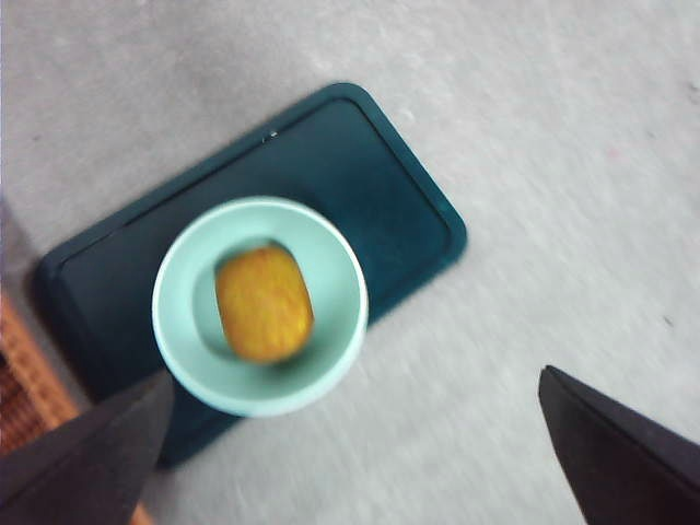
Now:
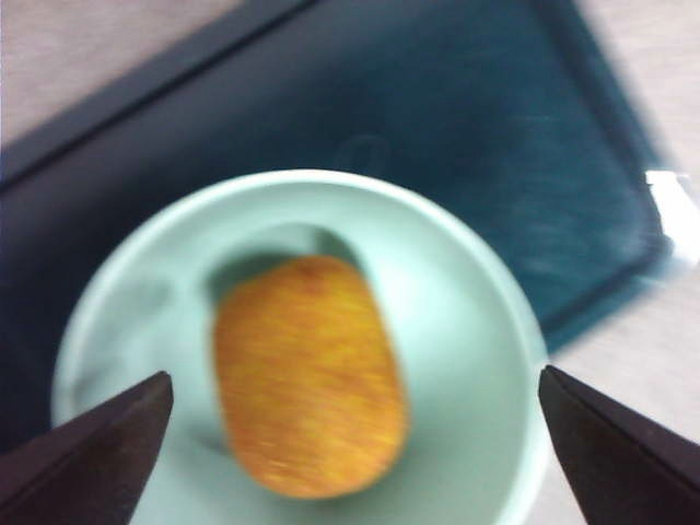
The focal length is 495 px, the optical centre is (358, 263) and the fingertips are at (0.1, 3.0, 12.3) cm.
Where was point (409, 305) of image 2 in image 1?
[314, 274]
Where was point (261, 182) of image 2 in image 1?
[240, 205]
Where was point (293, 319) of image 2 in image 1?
[254, 269]
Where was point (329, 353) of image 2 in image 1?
[271, 283]
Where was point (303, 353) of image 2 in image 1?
[259, 283]
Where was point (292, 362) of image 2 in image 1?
[253, 288]
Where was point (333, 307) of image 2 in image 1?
[273, 264]
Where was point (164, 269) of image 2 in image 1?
[194, 258]
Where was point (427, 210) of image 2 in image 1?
[317, 218]
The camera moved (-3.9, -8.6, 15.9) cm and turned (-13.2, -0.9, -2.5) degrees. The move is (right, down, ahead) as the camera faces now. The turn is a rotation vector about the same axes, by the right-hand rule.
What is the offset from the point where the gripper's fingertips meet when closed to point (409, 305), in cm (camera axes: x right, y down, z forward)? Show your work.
In image 1: (314, 274)
Lens distortion: small
With the camera's turn undone = (314, 274) rotated by (13.2, 0.9, 2.5) degrees = (323, 157)
Parallax in y = 157 - 305 = -148 px
Pixels from centre = 157 - 263 = -106 px
Depth = (focal length · move down - pixels from centre · move ahead) / parallax = (495 · (-8.6) - (-106) · 15.9) / (-148) = (-4257 - (-1685.4)) / (-148) = -2571.6 / (-148) = 17.4 cm
Right of the camera = (x - centre x) · depth / focal length = (409 - 358) · 17.4 / 495 = 1.8 cm
Down from the camera = (y - centre y) · depth / focal length = (305 - 263) · 17.4 / 495 = 1.5 cm
From the fingertips = (right, down, depth) - fingertips = (1.8, 1.5, 17.4) - (0.1, 3.0, 12.3) = (1.7, -1.5, 5.1) cm
Is that point where the fingertips would close? no
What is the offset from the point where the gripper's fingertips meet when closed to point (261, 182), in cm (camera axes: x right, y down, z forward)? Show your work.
In image 1: (240, 205)
Lens distortion: small
With the camera's turn undone = (240, 205) rotated by (13.2, 0.9, 2.5) degrees = (247, 79)
Parallax in y = 79 - 182 = -103 px
Pixels from centre = 79 - 263 = -184 px
Depth = (focal length · move down - pixels from centre · move ahead) / parallax = (495 · (-8.6) - (-184) · 15.9) / (-103) = (-4257 - (-2925.6)) / (-103) = -1331.4 / (-103) = 12.9 cm
Right of the camera = (x - centre x) · depth / focal length = (261 - 358) · 12.9 / 495 = -2.5 cm
Down from the camera = (y - centre y) · depth / focal length = (182 - 263) · 12.9 / 495 = -2.1 cm
From the fingertips = (right, down, depth) - fingertips = (-2.5, -2.1, 12.9) - (0.1, 3.0, 12.3) = (-2.6, -5.1, 0.6) cm
Is that point where the fingertips would close? no
